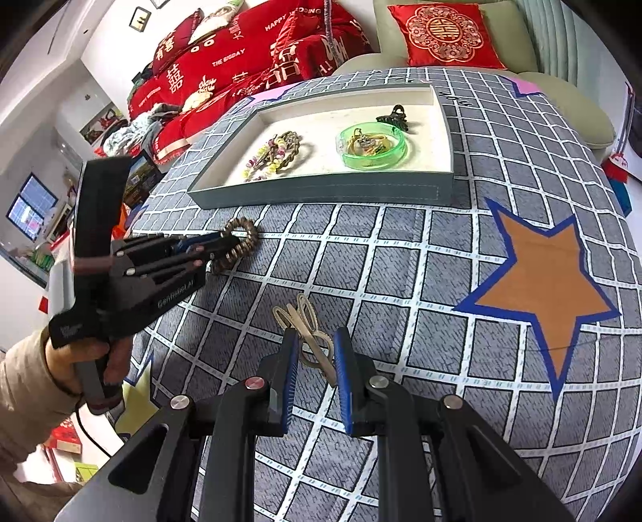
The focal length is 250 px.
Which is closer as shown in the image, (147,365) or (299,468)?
(299,468)

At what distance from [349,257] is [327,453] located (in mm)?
136

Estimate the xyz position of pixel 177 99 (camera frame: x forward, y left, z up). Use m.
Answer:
(1.495, 1.196, 1.523)

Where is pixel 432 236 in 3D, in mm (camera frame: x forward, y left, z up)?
(166, -87, 28)

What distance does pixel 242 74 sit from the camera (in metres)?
1.209

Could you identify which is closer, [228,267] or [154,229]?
[228,267]

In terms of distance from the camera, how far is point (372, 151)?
0.702ft

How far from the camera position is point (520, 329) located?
0.113m

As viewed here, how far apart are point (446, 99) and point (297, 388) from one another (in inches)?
15.96

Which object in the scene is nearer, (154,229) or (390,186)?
(390,186)

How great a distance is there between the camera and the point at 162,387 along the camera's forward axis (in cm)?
18.2

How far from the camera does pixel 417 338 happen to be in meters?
0.136

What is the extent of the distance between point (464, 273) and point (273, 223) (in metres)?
0.169

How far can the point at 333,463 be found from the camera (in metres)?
0.115

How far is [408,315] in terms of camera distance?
0.146 meters

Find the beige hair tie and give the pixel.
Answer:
[309,325]

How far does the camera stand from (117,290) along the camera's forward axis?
0.378 feet

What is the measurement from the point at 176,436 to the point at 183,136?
1675mm
